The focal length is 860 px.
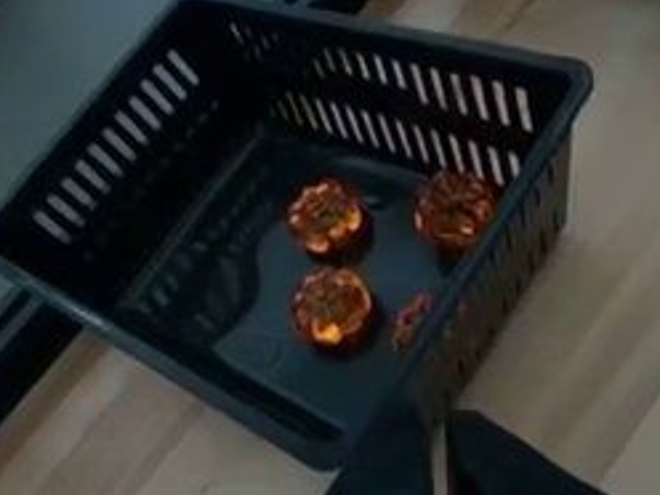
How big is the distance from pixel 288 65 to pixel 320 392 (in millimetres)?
105

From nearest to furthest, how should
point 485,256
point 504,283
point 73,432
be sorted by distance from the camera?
point 485,256 → point 504,283 → point 73,432

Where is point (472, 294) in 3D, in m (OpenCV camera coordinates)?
(0.032, 0.011, 0.193)

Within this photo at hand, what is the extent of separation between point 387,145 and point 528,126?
6.2cm

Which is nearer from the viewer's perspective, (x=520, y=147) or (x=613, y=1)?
(x=520, y=147)

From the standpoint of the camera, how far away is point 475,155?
9.74 inches

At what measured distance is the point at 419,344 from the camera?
180 mm

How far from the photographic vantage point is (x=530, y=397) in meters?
0.218

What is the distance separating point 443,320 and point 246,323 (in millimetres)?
103

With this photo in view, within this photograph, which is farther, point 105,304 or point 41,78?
point 41,78

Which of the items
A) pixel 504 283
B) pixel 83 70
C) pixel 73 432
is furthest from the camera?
pixel 83 70

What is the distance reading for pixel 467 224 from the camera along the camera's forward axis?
0.808 feet

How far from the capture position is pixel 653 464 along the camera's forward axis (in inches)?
7.65

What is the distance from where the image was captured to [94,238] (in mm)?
288

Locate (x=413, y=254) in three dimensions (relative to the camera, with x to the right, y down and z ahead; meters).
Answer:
(0.026, 0.002, 0.258)

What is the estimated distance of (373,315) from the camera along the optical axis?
0.249 meters

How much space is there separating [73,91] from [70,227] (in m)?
1.792

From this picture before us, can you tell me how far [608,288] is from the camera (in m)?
0.225

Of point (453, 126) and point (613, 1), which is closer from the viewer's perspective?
point (453, 126)

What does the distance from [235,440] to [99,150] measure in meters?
0.103

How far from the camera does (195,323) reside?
0.922 ft

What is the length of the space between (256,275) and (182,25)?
0.085 meters

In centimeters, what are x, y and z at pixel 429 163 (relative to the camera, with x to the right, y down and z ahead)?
(3.1, -2.6, 26.7)
